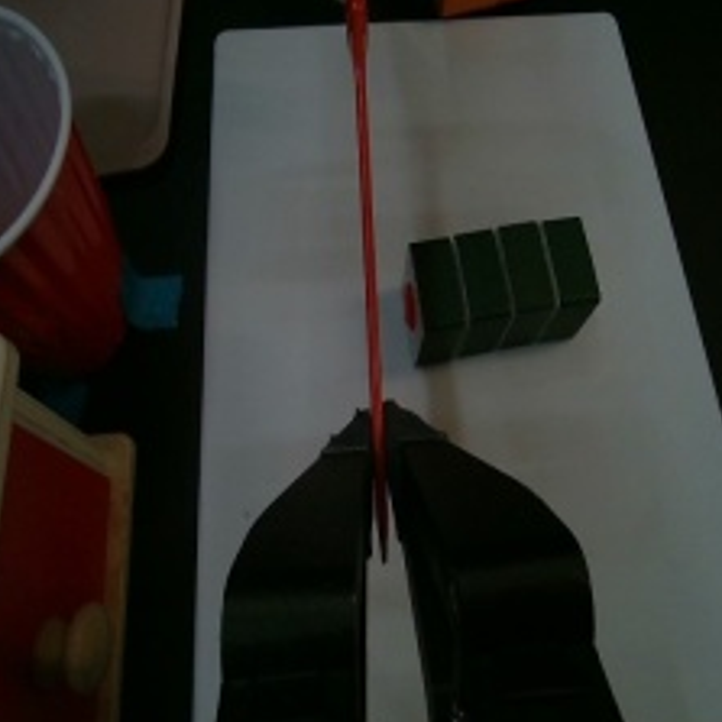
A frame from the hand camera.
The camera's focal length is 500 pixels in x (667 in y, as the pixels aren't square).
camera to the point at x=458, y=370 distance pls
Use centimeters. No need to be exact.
26cm
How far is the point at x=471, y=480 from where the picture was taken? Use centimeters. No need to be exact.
9cm
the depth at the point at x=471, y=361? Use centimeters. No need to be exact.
26cm
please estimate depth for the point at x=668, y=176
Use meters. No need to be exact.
0.29m
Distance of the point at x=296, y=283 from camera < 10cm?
no
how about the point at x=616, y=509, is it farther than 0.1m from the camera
yes
